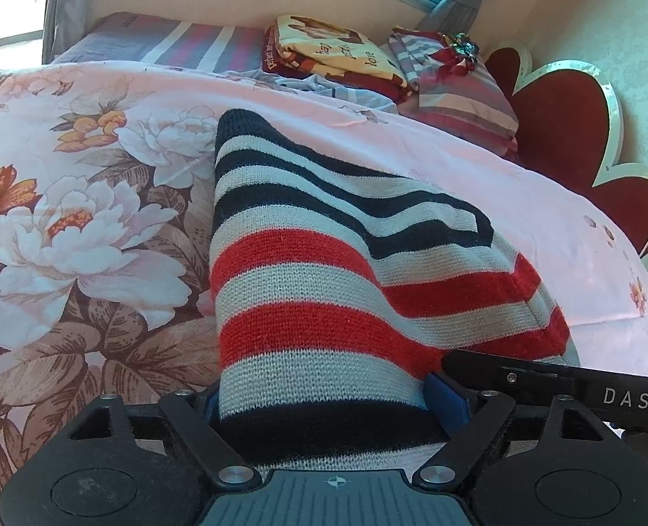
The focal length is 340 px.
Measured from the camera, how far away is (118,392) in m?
0.127

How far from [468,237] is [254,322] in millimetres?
148

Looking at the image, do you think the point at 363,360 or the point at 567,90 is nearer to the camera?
the point at 363,360

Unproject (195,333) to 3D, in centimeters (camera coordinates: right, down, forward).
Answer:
(-6.4, 3.4, 16.0)

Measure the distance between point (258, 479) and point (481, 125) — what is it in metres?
1.343

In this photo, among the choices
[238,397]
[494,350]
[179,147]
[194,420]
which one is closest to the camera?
[194,420]

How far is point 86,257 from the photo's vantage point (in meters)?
0.160

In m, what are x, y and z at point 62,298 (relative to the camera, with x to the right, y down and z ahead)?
(-0.138, 0.015, 0.141)

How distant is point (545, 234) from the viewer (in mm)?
368

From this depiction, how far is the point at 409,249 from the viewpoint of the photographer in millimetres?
191

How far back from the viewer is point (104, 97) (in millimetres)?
243

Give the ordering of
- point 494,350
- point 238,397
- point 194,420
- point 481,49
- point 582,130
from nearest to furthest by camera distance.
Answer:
point 194,420 → point 238,397 → point 494,350 → point 582,130 → point 481,49

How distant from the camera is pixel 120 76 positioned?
0.260m

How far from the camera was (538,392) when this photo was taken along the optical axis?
0.127 metres

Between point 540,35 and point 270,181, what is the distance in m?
2.004

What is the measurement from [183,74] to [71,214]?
20.0 centimetres

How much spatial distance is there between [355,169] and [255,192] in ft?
0.317

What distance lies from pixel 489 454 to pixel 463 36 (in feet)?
5.812

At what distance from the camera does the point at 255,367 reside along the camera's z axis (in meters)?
0.107

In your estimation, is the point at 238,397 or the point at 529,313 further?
the point at 529,313

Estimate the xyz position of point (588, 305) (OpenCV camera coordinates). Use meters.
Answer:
(0.313, 0.044, 0.316)

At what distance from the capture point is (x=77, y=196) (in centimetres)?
18.0

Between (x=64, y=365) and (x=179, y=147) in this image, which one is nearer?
(x=64, y=365)
